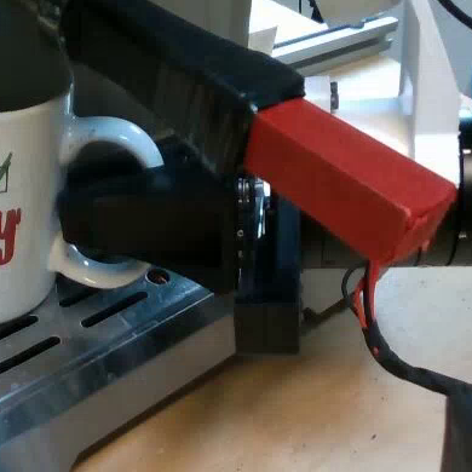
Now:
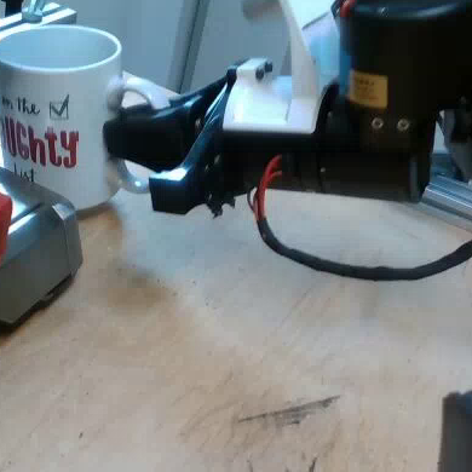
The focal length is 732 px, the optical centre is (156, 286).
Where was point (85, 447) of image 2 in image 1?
[377, 450]
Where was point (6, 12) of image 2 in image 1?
[312, 16]
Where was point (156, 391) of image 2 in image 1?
hidden
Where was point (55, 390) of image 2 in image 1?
[350, 388]
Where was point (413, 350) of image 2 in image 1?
out of view
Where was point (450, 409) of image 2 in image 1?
on the gripper
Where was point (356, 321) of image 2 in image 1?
out of view
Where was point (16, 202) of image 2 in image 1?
hidden
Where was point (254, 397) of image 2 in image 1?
out of view
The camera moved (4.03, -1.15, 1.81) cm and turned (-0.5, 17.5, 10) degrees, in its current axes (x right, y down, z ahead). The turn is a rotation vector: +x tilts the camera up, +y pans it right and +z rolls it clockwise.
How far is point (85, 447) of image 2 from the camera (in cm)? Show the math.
In image 1: (377, 450)
Lens distortion: small
Without the rotation = (377, 450) rotated by (0.5, -17.5, -10) degrees = (171, 416)
Parallax in x = 171 - 85 = 86 px
Pixels from centre = 171 - 156 = 15 px
Depth = (focal length * move right - pixels from centre * move ahead) / parallax = (732 * 4.03 - 15 * 1.81) / 86 = (2949.96 - 27.15) / 86 = 2922.81 / 86 = 34.0 cm
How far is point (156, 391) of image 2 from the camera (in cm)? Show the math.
In image 1: hidden, so can't triangulate
Depth: about 38.7 cm
